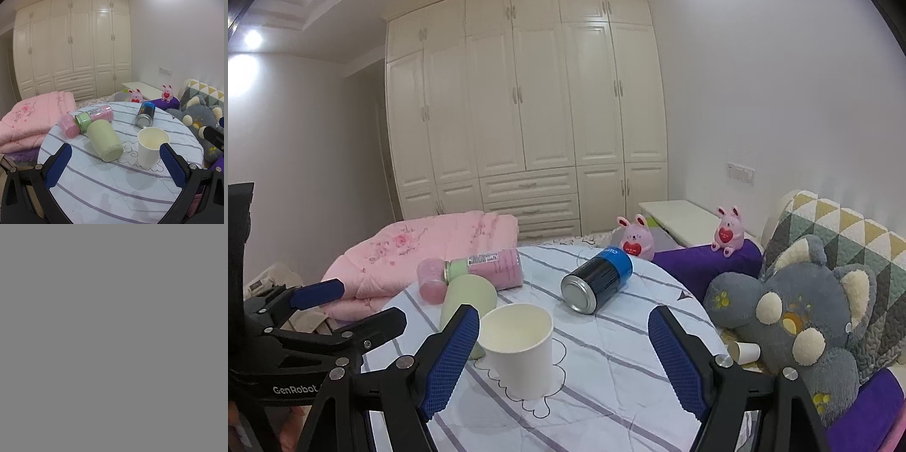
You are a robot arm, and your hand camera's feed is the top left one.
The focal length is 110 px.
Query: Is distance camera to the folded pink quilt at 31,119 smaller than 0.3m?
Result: no
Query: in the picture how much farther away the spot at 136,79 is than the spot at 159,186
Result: 1.9m
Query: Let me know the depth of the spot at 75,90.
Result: 1.9m
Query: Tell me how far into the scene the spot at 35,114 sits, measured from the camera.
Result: 0.8m
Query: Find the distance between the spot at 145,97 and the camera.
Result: 1.2m
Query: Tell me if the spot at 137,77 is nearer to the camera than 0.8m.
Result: no
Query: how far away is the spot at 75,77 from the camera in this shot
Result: 1.8m
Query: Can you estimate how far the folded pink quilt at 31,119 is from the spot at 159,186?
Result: 1.0m
